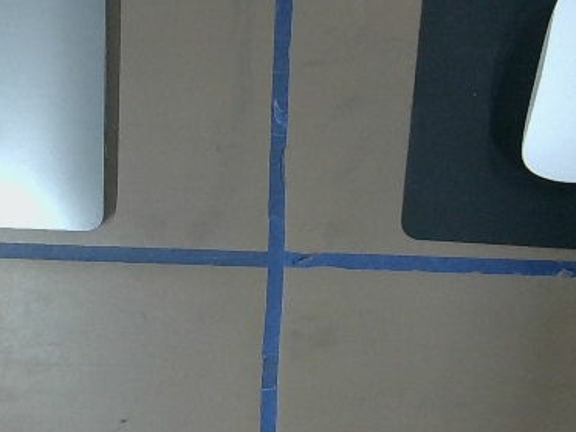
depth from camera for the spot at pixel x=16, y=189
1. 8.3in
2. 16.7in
2
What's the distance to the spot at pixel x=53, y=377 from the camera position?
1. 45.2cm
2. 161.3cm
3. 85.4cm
1
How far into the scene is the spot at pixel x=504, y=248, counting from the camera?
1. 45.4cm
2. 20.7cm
1
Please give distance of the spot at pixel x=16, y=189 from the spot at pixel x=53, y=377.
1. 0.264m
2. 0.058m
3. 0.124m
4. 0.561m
3
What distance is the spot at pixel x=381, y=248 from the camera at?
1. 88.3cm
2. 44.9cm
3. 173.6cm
2
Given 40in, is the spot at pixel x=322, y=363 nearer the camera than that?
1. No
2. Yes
2
